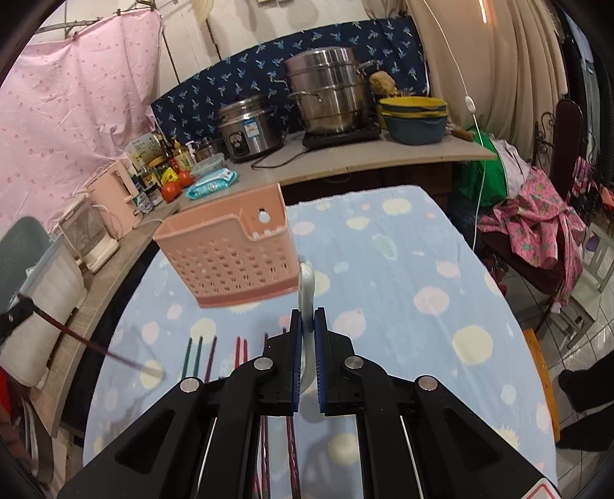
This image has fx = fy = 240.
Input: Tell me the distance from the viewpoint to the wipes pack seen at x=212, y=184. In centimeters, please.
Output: About 72.0 cm.
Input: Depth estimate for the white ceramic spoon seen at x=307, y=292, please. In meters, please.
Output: About 0.114 m.
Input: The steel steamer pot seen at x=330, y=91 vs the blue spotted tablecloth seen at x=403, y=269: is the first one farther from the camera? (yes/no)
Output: Yes.
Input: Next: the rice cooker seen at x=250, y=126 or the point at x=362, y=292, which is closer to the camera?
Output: The point at x=362, y=292.
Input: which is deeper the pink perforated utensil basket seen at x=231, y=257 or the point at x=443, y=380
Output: The pink perforated utensil basket seen at x=231, y=257.
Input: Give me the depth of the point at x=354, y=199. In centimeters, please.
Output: About 51.1 cm.
